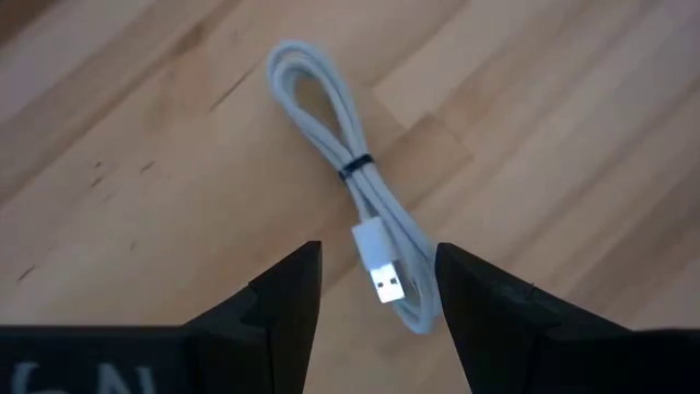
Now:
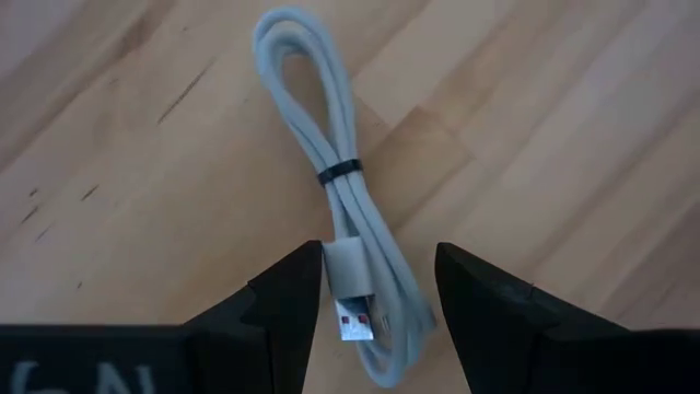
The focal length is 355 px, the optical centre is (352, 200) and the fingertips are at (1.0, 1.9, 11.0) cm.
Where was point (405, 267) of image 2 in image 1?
[423, 238]
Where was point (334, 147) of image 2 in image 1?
[347, 148]
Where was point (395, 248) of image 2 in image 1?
[412, 224]
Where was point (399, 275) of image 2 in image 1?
[419, 244]
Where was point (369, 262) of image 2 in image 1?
[391, 236]
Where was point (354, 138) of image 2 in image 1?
[364, 140]
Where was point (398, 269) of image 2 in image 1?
[417, 240]
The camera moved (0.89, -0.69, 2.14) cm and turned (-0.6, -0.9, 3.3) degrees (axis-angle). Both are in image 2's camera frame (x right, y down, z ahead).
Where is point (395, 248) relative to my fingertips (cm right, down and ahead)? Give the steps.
Match in image 1: (412, 224)
Lens distortion: small
Without the rotation = (412, 224) rotated by (0.6, 0.9, -3.3) degrees = (419, 217)
Shift in y = 217 − 248 = -31 px
Pixels from centre = 217 − 200 = 17 px
Depth = (focal length × move down − pixels from centre × move ahead) / shift = (355 × (-0.69) − 17 × 2.14) / (-31) = (-244.95 − 36.38) / (-31) = -281.33 / (-31) = 9.1 cm
Right of the camera = (x − centre x) × depth / focal length = (395 − 352) × 9.1 / 355 = 1.1 cm
Down from the camera = (y − centre y) × depth / focal length = (248 − 200) × 9.1 / 355 = 1.2 cm
From the fingertips = (right, down, depth) − fingertips = (1.1, 1.2, 9.1) − (1.0, 1.9, 11.0) = (0.1, -0.7, -1.9) cm
Between the fingers? maybe
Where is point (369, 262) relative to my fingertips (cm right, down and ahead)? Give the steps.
Match in image 1: (391, 236)
Lens distortion: small
Without the rotation = (391, 236) rotated by (0.6, 0.9, -3.3) degrees = (399, 230)
Shift in y = 230 − 262 = -32 px
Pixels from centre = 230 − 200 = 30 px
Depth = (focal length × move down − pixels from centre × move ahead) / shift = (355 × (-0.69) − 30 × 2.14) / (-32) = (-244.95 − 64.2) / (-32) = -309.15 / (-32) = 9.7 cm
Right of the camera = (x − centre x) × depth / focal length = (369 − 352) × 9.7 / 355 = 0.5 cm
Down from the camera = (y − centre y) × depth / focal length = (262 − 200) × 9.7 / 355 = 1.7 cm
From the fingertips = (right, down, depth) − fingertips = (0.5, 1.7, 9.7) − (1.0, 1.9, 11.0) = (-0.5, -0.2, -1.3) cm
Between the fingers? yes
